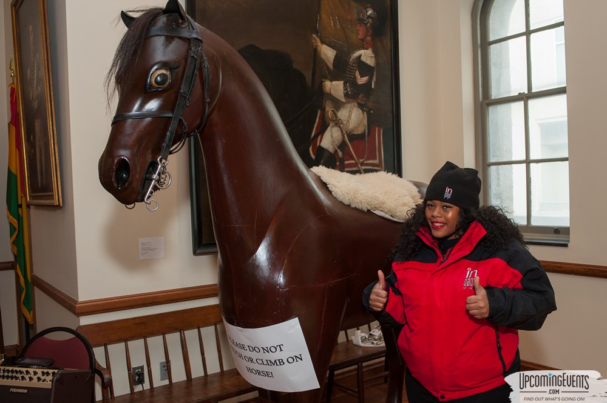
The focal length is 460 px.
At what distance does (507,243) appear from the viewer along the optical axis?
154 centimetres

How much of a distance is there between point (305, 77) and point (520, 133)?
71.8 inches

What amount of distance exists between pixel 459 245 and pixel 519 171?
250cm

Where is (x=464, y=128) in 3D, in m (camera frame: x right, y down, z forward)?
(1.34, -0.61, 3.83)

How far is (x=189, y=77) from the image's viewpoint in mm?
1380

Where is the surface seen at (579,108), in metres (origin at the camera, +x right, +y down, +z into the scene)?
(1.81, -0.61, 3.02)

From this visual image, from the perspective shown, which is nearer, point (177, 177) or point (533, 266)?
point (533, 266)

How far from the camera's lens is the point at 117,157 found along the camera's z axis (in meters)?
1.29

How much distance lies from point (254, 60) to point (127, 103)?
1.67 m

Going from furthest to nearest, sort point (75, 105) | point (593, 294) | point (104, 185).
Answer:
point (593, 294) > point (75, 105) > point (104, 185)

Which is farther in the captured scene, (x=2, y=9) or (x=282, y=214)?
(x=2, y=9)

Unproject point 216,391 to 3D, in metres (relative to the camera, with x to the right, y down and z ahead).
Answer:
(-0.45, 0.98, 2.38)

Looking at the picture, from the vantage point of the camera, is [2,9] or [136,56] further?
[2,9]

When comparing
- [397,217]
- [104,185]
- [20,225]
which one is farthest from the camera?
[20,225]

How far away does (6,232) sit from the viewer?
168 inches

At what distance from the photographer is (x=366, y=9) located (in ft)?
11.5

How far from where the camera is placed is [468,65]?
3.86m

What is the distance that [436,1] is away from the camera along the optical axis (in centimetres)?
394

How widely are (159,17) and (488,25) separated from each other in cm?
328

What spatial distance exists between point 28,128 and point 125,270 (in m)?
1.53

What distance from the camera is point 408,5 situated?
12.5ft

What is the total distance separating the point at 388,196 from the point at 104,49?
1701mm

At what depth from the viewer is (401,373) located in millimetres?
2309
